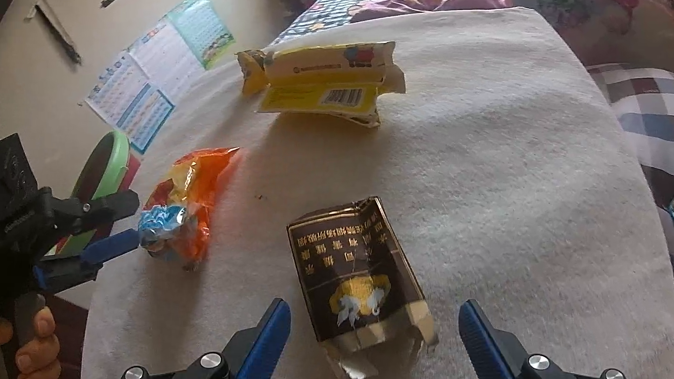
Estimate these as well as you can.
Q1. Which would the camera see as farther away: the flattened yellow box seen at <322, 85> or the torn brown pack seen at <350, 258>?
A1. The flattened yellow box

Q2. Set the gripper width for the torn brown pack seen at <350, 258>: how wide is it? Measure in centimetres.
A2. 5.1 centimetres

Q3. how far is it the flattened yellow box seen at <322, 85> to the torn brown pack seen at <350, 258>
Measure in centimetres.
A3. 14.0 centimetres

